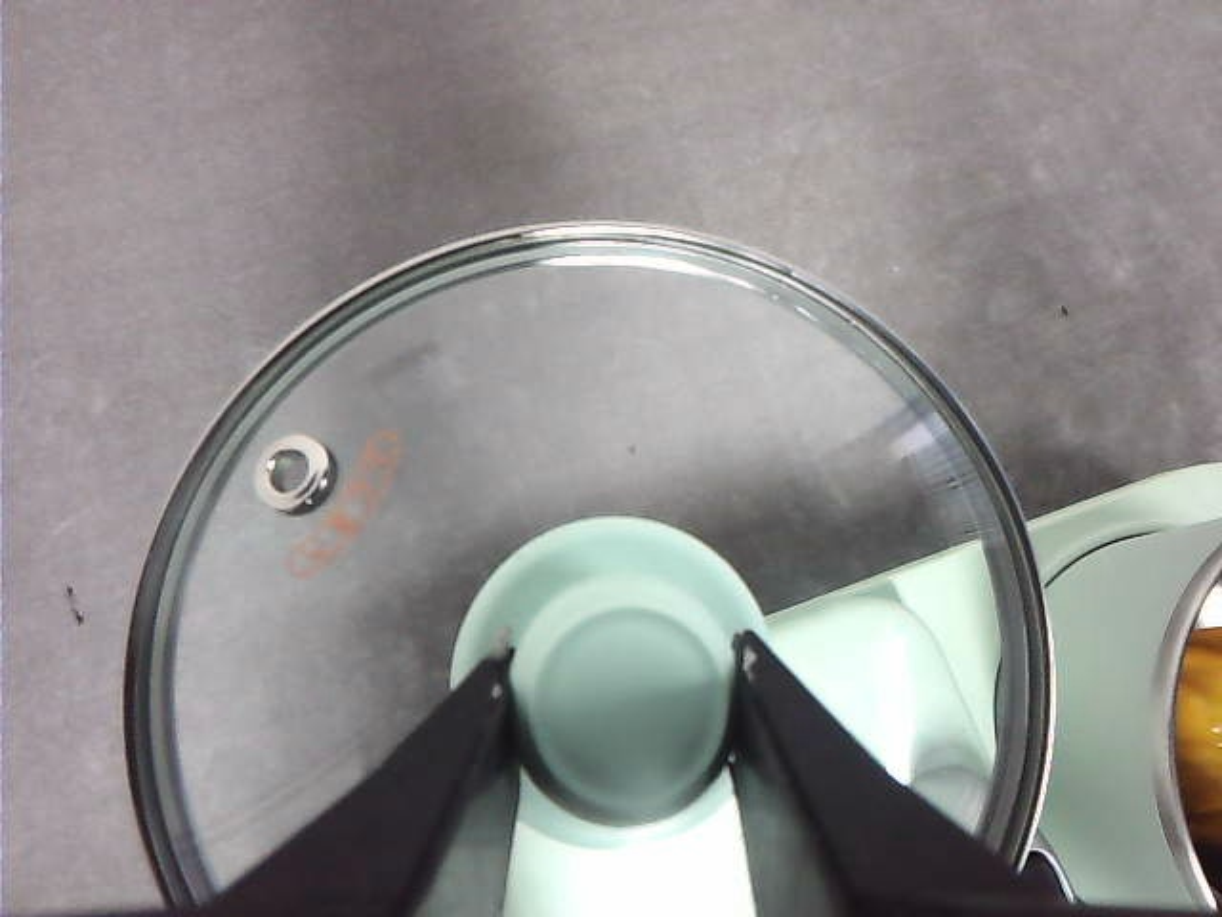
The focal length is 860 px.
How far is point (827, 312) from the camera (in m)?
0.17
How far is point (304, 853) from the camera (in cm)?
7.3
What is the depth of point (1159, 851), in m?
0.24
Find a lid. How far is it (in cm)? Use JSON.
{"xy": [524, 383], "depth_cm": 38.0}
